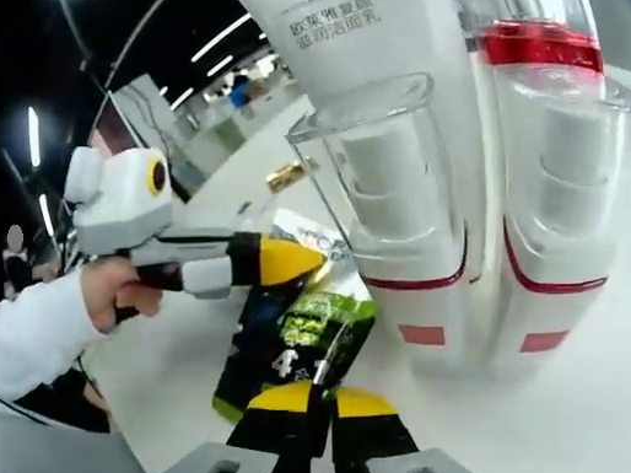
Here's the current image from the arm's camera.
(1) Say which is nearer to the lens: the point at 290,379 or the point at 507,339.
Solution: point at 507,339
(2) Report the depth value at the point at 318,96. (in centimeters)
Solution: 6.5
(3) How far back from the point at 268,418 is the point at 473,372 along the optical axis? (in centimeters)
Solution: 2.5
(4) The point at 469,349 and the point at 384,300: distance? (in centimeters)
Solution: 7.9
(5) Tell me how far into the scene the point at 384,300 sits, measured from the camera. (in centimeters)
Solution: 6.9
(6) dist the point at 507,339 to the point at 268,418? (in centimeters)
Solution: 8.3
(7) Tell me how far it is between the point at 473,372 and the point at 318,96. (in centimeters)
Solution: 13.2
